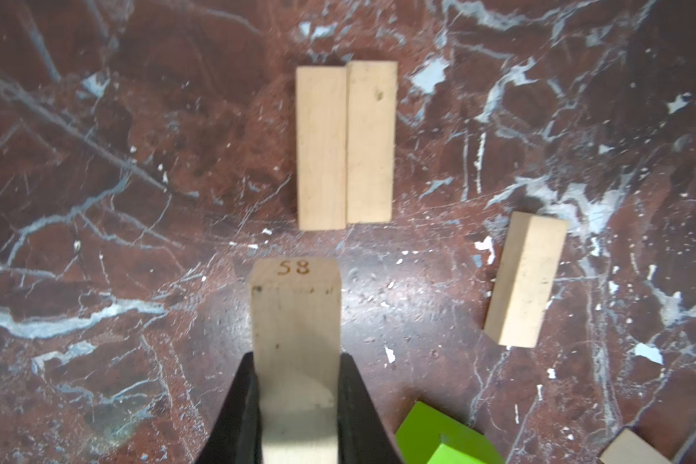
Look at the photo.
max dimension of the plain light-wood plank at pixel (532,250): 75 mm
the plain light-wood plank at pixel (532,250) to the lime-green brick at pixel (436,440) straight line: 117 mm
